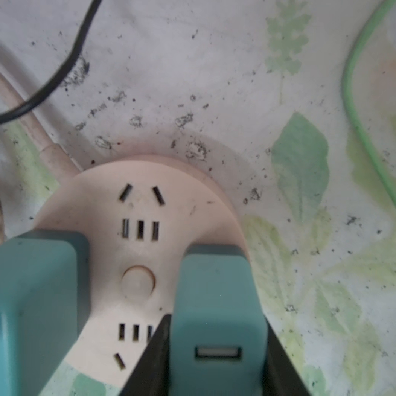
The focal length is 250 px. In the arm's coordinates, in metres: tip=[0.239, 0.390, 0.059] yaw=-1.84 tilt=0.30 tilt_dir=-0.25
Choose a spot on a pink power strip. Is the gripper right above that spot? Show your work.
Pink power strip: at (199, 214)
Spot straight below the gripper: (210, 328)
Error right in the image ≈ -0.004 m
Error up in the image ≈ 0.035 m
Image right, in the arm's axes = (cos(yaw), sin(yaw)) = (cos(-1.84), sin(-1.84)) = (-0.266, -0.964)
Image up, in the arm's axes = (-sin(yaw), cos(yaw)) = (0.964, -0.266)
Move = error right * image right + error up * image up = -0.004 * (-0.266, -0.964) + 0.035 * (0.964, -0.266) = (0.035, -0.005) m
Target = tip + move = (0.239, 0.390) + (0.035, -0.005) = (0.274, 0.385) m
Distance to move = sqrt(0.035^2 + (-0.005)^2) = 0.035 m
Lined up (within 0.02 m)? 0.035 >= 0.02, so no
